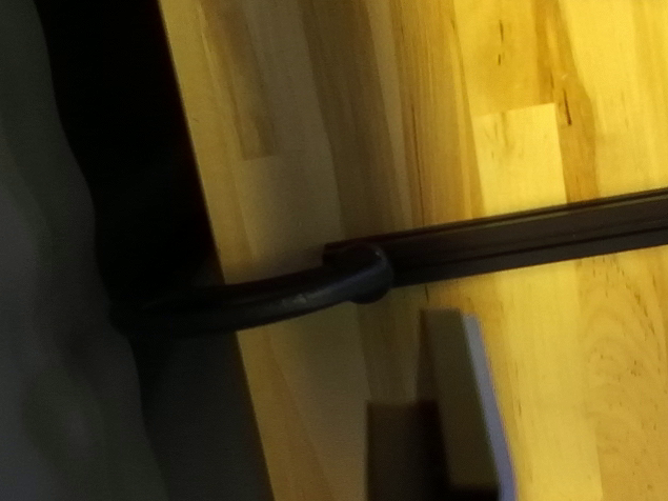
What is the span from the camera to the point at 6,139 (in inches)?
21.29

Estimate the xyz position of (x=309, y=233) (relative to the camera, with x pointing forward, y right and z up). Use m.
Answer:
(0.496, -0.011, 0.007)

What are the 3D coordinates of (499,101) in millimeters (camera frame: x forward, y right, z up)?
(476, 69, 61)

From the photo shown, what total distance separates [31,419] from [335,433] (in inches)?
5.55

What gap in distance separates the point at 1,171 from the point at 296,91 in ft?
0.50

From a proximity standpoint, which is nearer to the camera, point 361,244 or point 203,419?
point 361,244

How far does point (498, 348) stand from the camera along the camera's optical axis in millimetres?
502

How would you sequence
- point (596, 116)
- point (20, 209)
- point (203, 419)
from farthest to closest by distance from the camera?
point (203, 419) → point (20, 209) → point (596, 116)

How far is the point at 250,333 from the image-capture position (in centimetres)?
50.8

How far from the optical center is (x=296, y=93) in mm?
481

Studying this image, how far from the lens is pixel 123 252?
24.16 inches

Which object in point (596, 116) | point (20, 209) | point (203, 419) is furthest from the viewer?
point (203, 419)

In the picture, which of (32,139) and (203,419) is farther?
(203,419)

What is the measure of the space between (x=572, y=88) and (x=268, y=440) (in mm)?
209

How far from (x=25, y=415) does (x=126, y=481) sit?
10.3 centimetres

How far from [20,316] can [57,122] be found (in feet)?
0.40

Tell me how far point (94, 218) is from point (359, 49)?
0.21 m

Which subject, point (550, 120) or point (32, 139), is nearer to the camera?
point (550, 120)

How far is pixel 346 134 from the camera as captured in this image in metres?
0.48

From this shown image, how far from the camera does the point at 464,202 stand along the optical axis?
1.599 feet

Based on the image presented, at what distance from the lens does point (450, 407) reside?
0.12m

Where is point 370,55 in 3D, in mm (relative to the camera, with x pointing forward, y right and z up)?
(475, 15, 80)

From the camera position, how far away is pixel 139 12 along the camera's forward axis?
1.905 ft
